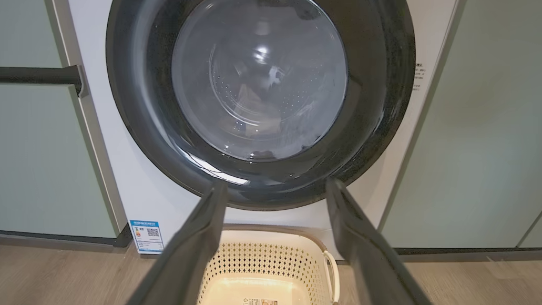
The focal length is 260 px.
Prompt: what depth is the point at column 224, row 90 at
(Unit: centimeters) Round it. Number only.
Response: 47

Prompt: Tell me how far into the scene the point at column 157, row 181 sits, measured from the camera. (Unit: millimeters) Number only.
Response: 551

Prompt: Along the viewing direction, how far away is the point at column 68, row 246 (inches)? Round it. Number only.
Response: 29

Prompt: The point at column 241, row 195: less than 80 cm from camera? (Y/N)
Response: Y

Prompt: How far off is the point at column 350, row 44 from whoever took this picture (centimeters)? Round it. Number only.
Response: 39

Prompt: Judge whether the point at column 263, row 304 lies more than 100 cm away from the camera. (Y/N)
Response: N

